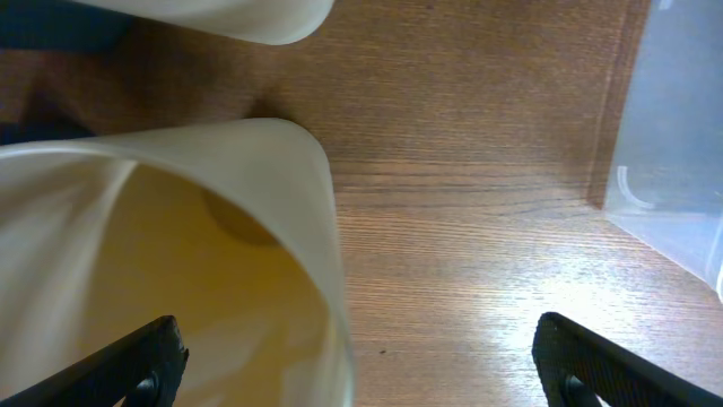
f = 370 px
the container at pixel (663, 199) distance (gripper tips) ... 25cm
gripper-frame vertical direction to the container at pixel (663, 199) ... down
